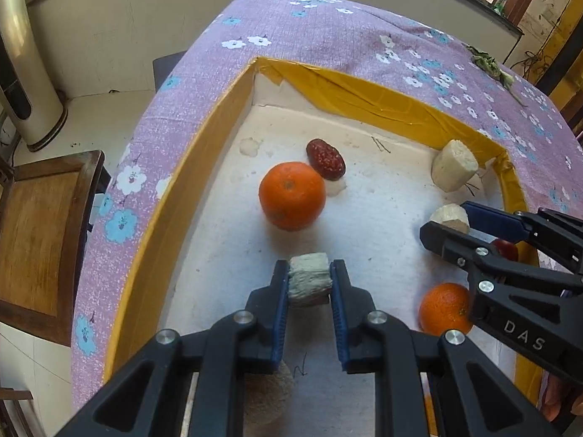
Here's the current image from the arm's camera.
Which direction, left or right from the camera's perspective, does the pale greyish chunk travel if someone pushes it directly away from the larger pale cylinder at <455, 166>?
Answer: Left
Considering only the pale greyish chunk and the larger pale cylinder at <455, 166>, is the larger pale cylinder at <455, 166> in the background or the foreground?
Answer: The background
Suppose someone rolled the pale greyish chunk directly at the larger pale cylinder at <455, 166>. Would it head toward the left or right of the photo?
Answer: Right
If the photo were rotated 90 degrees clockwise, which would be further right: the pale greyish chunk or the larger pale cylinder at <455, 166>?
Answer: The larger pale cylinder
